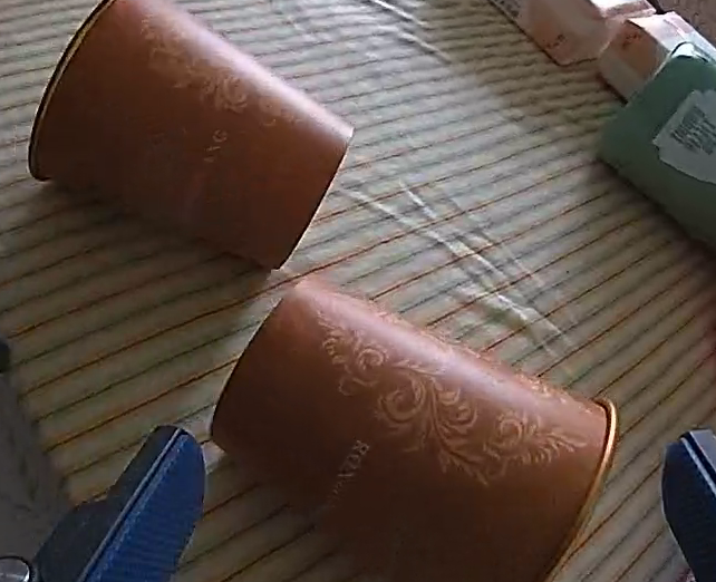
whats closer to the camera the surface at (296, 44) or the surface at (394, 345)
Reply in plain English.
Closer: the surface at (394, 345)

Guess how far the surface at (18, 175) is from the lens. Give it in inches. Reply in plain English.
It's roughly 8.5 in from the lens.

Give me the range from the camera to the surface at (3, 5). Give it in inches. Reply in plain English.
The camera is 10.1 in from the surface at (3, 5).

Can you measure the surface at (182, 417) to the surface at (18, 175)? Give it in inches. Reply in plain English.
The distance is about 4.1 in.

